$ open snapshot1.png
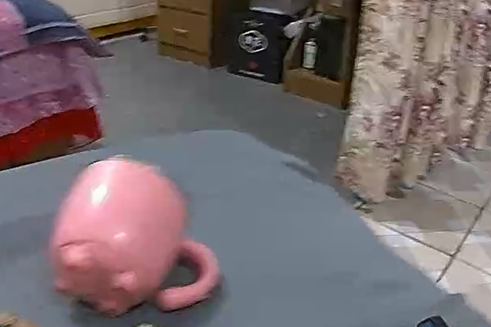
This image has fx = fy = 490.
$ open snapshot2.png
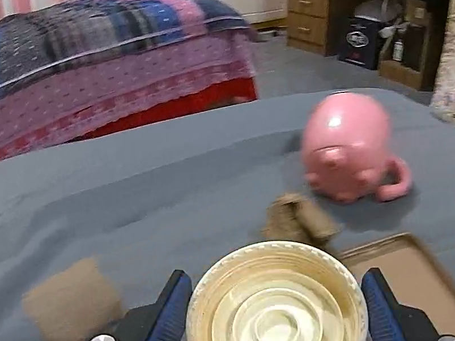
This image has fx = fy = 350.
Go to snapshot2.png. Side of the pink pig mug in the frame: right.
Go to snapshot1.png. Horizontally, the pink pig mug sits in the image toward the left.
